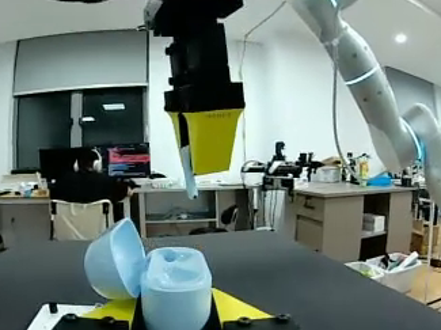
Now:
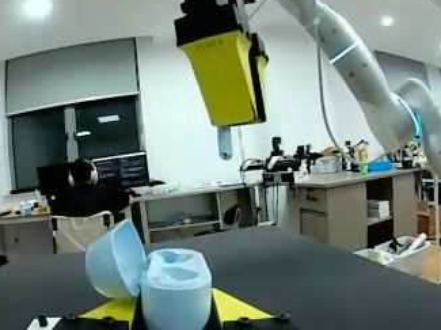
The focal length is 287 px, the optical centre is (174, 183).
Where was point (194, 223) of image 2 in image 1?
[191, 219]
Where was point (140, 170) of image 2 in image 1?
[142, 161]
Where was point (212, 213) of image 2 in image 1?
[209, 211]
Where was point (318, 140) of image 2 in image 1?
[321, 149]
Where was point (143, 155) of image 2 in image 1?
[146, 147]
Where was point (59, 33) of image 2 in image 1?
[71, 18]
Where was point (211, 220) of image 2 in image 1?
[207, 218]
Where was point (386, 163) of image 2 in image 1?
[385, 179]
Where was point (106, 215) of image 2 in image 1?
[105, 203]
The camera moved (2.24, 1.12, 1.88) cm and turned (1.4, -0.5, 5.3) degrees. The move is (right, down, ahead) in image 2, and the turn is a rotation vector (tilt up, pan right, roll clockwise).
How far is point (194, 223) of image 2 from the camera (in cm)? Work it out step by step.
Match in image 1: (191, 219)
Lens distortion: small
Corrected for the turn = (191, 219) rotated by (-1.4, 0.5, -5.3) degrees = (197, 224)
Parallax in x = 197 - 194 = 3 px, too small to triangulate
Depth ~ 251.8 cm
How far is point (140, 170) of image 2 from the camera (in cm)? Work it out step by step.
Match in image 1: (142, 161)
Lens distortion: small
Corrected for the turn = (142, 161) rotated by (-1.4, 0.5, -5.3) degrees = (143, 171)
Parallax in x = 143 - 140 = 3 px, too small to triangulate
Depth ~ 263.2 cm
